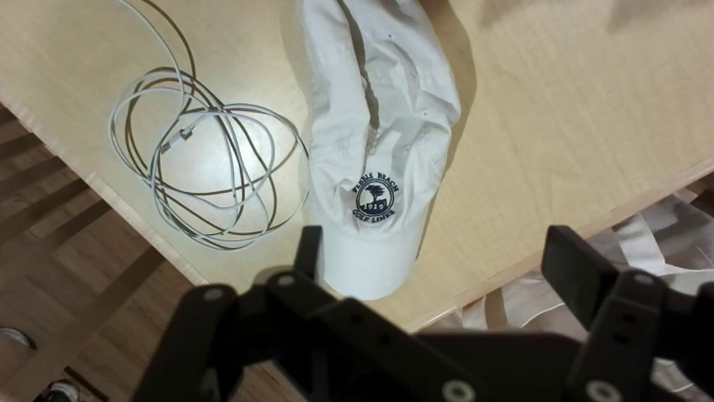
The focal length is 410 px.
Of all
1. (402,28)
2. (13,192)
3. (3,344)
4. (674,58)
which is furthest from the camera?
(3,344)

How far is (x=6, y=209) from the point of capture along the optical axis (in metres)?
1.361

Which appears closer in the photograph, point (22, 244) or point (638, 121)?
point (638, 121)

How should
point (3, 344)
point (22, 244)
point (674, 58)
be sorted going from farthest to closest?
1. point (3, 344)
2. point (22, 244)
3. point (674, 58)

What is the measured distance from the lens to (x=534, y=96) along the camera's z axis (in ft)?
1.187

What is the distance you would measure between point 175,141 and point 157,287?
126.6 cm

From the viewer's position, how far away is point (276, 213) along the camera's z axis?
1.378 feet

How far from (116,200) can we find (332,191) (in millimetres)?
234

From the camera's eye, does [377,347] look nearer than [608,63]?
Yes

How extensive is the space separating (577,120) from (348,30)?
0.220m

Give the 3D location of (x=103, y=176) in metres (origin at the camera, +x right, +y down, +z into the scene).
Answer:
(-0.258, -0.026, 0.414)

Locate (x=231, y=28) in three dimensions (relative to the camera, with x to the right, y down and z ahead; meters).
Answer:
(-0.110, -0.149, 0.352)

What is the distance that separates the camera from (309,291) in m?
0.111

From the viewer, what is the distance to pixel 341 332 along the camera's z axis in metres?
0.087

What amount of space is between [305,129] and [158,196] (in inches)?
6.63

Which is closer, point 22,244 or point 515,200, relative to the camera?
point 515,200

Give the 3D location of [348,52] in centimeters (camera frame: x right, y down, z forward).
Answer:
(-0.8, -11.4, 31.3)

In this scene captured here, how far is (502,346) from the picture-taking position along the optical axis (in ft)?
0.304

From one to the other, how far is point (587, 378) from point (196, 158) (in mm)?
391

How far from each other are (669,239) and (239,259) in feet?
1.480

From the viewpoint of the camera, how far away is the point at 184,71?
0.368m

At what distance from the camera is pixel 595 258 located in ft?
0.427

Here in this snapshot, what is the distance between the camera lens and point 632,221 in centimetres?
41.6
